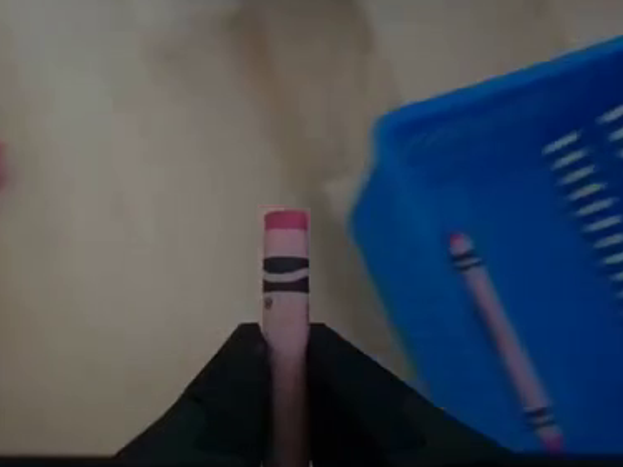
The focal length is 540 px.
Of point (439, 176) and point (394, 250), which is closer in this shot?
point (394, 250)

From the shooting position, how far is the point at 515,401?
7.89 inches

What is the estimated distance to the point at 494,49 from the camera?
0.250m

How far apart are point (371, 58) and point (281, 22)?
0.130 feet

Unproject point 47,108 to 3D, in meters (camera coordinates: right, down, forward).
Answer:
(-0.094, -0.044, 0.181)

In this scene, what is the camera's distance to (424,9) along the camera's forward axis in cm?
24.5

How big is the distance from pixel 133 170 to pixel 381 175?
8.7 centimetres

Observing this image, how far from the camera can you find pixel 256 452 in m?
0.067

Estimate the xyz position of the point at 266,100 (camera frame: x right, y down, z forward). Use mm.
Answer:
(-18, -51, 209)

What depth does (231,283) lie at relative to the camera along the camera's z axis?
0.609ft

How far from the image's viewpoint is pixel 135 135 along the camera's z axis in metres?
0.189

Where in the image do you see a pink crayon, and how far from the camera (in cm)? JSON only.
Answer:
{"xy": [283, 313], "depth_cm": 9.6}

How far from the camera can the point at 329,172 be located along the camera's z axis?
209mm

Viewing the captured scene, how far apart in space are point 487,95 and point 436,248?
0.167 ft

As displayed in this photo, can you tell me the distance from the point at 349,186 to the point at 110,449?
0.413ft

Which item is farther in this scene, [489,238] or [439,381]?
[489,238]

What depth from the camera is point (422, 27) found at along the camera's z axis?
24.2 cm

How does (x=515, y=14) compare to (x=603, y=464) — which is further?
(x=515, y=14)
